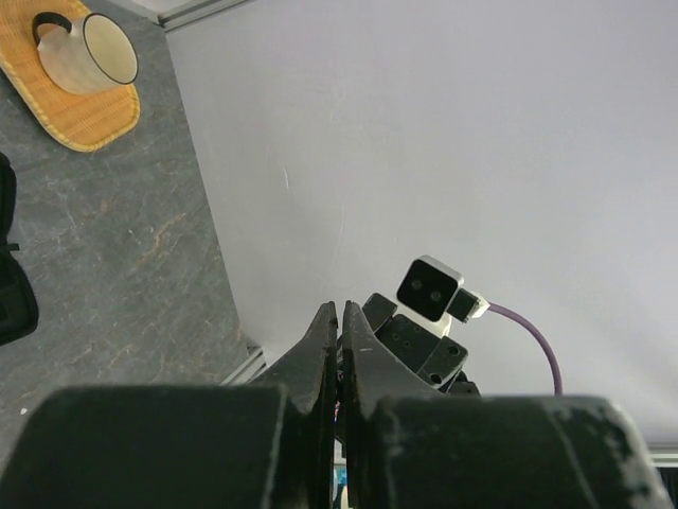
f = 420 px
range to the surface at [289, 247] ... 89.6 centimetres.
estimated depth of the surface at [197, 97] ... 86.9 centimetres.
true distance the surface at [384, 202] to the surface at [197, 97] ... 45.1 centimetres.
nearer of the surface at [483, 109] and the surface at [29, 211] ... The surface at [29, 211].
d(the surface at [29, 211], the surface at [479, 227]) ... 71.0 centimetres.
